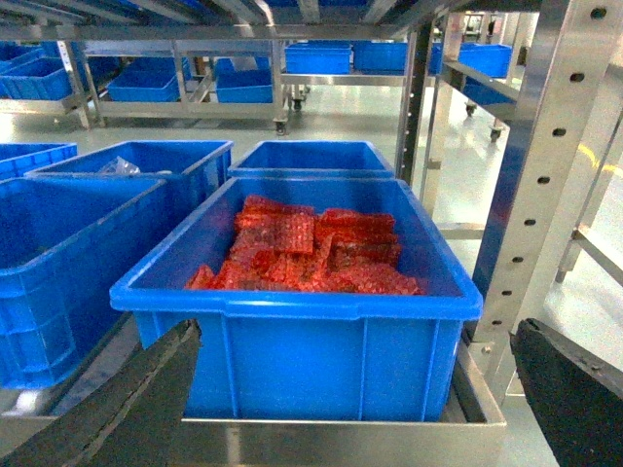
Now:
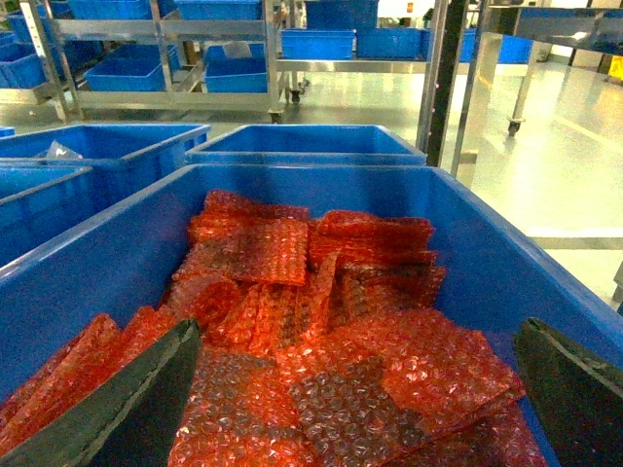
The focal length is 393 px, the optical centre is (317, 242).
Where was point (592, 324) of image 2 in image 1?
[441, 257]
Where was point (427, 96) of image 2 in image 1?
[402, 121]
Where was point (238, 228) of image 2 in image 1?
[268, 220]
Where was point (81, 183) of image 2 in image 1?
[161, 191]
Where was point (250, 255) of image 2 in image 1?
[278, 236]
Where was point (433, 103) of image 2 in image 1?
[406, 127]
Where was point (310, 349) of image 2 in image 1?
[317, 282]
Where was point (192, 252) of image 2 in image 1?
[239, 235]
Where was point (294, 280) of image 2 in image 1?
[306, 251]
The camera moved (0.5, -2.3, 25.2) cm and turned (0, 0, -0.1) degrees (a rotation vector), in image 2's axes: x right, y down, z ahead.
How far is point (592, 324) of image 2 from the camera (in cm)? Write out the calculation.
Same point in image 1: (441, 257)
Lens distortion: small
Corrected for the turn = (441, 257) rotated by (0, 0, 0.1) degrees = (441, 257)
Disparity in x = 441 - 592 = -151 px
Pixels from centre = 441 - 317 = 124 px
Depth = (focal length × move right - pixels from centre × move ahead) / disparity = (393 × 0.5 - 124 × 25.2) / (-151) = (196.5 - 3124.8) / (-151) = -2928.3 / (-151) = 19.4 cm
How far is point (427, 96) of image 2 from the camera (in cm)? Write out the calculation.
Same point in image 1: (402, 121)
Lens distortion: small
Corrected for the turn = (402, 121) rotated by (0, 0, 0.1) degrees = (402, 121)
Disparity in x = 402 - 427 = -25 px
Pixels from centre = 402 - 317 = 85 px
Depth = (focal length × move right - pixels from centre × move ahead) / disparity = (393 × 0.5 - 85 × 25.2) / (-25) = (196.5 - 2142) / (-25) = -1945.5 / (-25) = 77.8 cm
